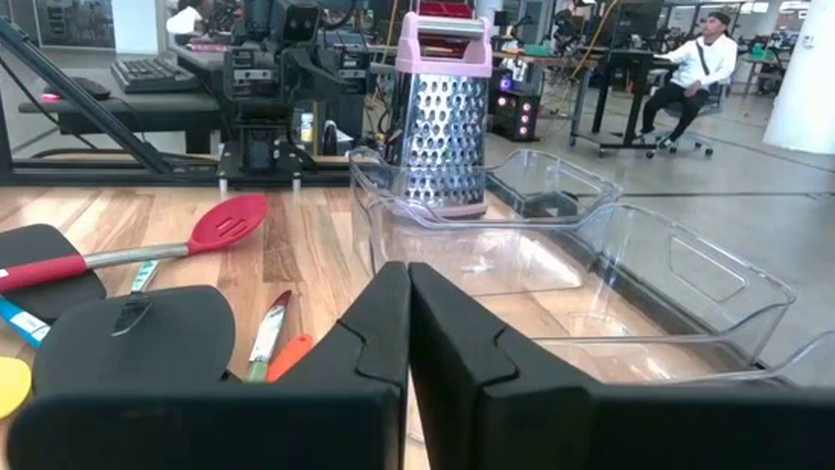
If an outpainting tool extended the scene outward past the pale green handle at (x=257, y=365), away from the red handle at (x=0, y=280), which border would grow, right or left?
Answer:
right
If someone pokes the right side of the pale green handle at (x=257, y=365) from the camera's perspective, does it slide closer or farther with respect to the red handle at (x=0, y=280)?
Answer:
closer
